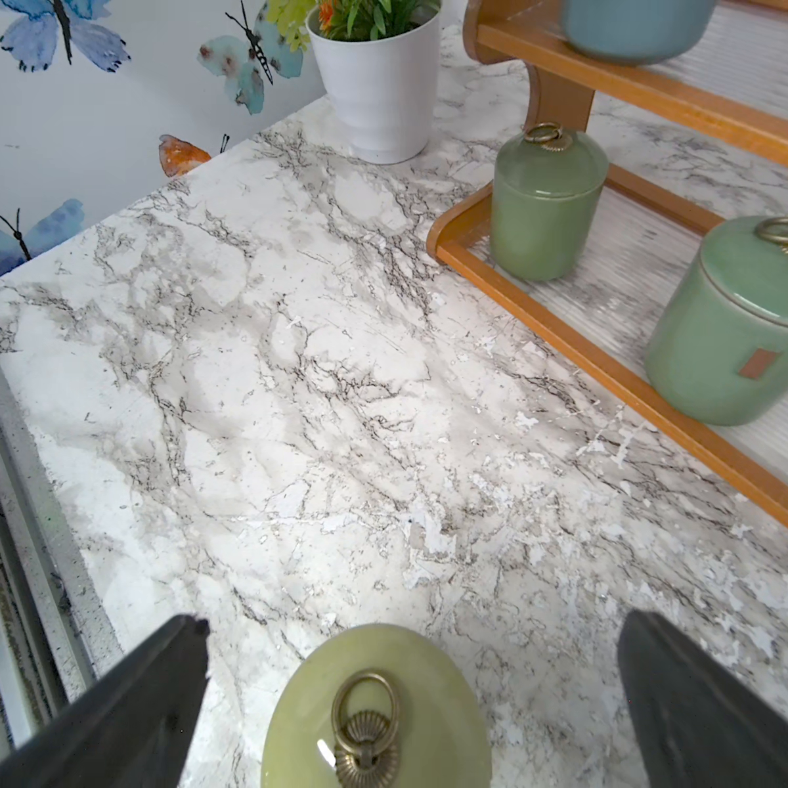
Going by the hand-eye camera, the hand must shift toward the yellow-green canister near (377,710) down.
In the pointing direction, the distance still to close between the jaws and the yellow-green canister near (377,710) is 25 mm.
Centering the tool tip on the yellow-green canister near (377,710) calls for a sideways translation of 9 mm left.
